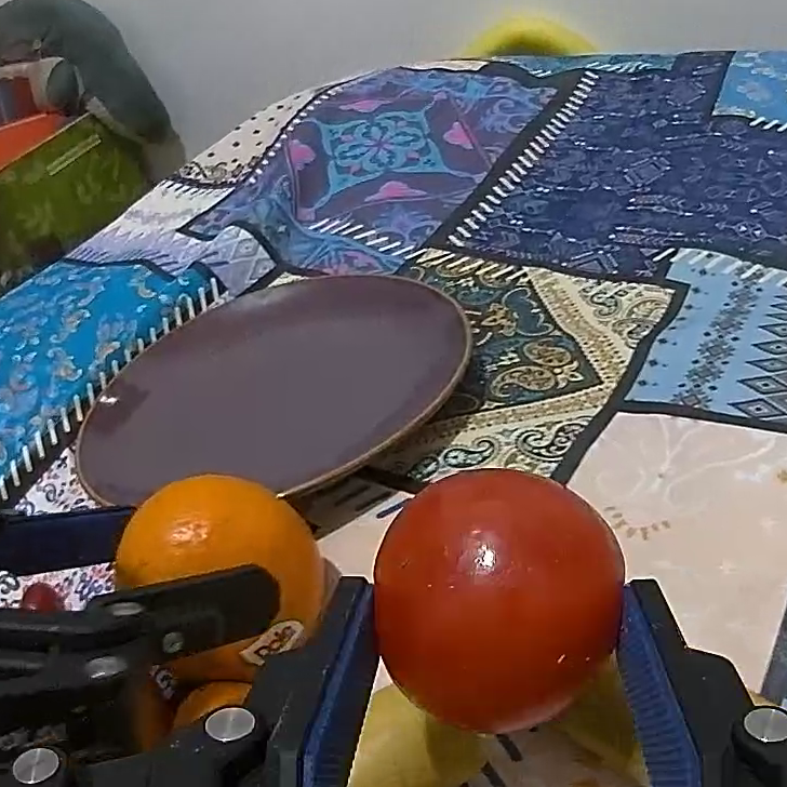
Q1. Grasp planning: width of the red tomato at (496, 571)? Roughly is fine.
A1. approx. 4 centimeters

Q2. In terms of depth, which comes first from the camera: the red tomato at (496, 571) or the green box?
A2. the red tomato

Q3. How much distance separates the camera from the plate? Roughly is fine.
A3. approx. 32 centimeters

